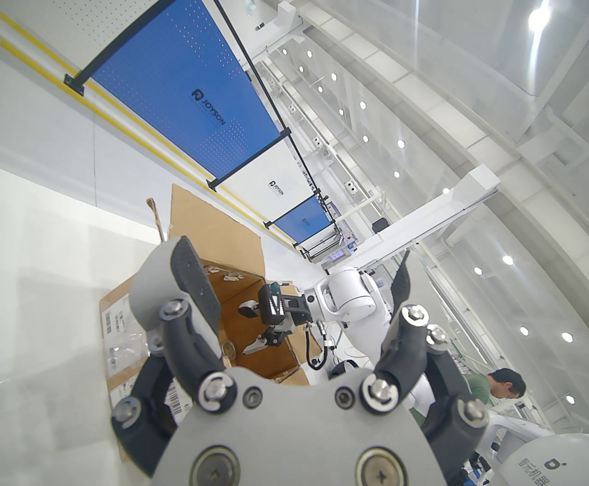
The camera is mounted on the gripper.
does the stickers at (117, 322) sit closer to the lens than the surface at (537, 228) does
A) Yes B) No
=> A
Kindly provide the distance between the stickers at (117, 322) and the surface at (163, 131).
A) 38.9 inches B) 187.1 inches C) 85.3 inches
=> C
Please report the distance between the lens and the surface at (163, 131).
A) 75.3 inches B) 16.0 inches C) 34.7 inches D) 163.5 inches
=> A
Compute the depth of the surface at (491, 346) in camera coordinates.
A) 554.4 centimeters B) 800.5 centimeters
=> A
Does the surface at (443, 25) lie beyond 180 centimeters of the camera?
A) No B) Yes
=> B
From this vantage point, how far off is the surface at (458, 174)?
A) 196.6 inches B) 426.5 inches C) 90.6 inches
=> A
